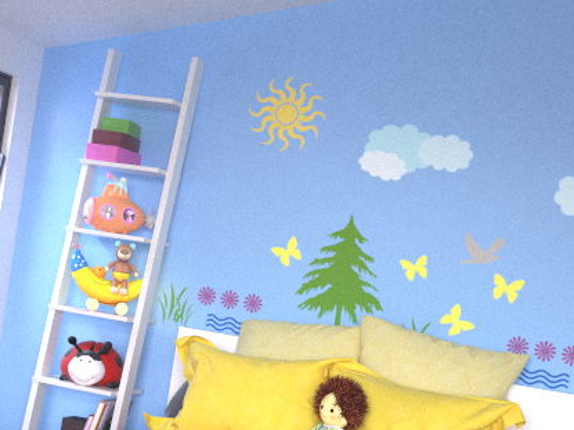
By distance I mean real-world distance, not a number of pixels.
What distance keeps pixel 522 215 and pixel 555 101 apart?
1.38 feet

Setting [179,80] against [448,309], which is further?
[179,80]

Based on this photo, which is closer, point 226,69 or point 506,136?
point 506,136

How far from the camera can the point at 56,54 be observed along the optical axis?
5.11 metres

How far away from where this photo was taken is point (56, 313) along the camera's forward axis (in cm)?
472

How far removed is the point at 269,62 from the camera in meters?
4.82

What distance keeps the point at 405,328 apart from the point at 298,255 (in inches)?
22.6

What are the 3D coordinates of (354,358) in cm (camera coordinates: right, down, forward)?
(23, 48, 408)

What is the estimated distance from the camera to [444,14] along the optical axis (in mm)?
4629

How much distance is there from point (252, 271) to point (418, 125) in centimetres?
84

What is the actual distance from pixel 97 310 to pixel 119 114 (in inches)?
32.1

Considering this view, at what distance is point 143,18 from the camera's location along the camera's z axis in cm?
481

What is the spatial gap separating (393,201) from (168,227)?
87cm

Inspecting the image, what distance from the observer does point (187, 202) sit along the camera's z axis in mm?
4863

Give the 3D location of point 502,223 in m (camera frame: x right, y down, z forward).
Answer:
(0.78, 0.03, 4.48)

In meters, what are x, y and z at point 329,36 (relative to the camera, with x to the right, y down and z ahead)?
(0.16, -0.68, 4.75)

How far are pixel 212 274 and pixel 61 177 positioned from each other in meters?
0.78

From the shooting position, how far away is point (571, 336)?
4.36m

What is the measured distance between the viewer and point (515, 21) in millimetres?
4550

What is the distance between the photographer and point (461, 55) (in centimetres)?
460
